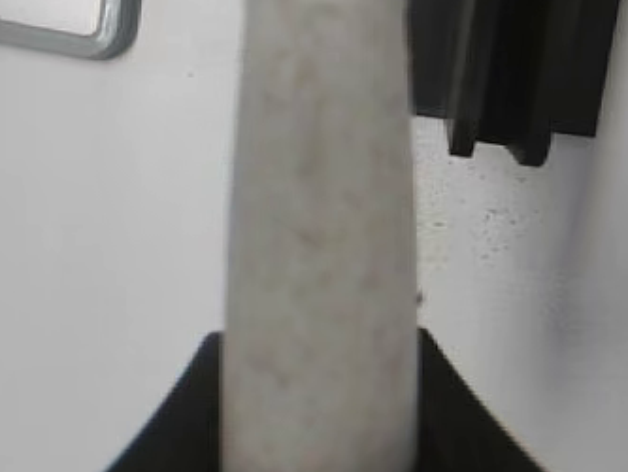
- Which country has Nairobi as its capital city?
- Kenya
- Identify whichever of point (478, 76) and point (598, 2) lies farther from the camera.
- point (598, 2)
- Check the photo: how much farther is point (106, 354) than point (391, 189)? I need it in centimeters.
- ~25.4 cm
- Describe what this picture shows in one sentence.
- A blurry, pale, speckled bar-shaped object runs up the middle of the view in front of a white surface, with dark gripper parts at the bottom, a black ridged object at the upper right and part of a grey rounded frame at the upper left.
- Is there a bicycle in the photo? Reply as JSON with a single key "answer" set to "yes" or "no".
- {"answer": "no"}
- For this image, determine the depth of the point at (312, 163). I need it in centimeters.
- ~8.2 cm
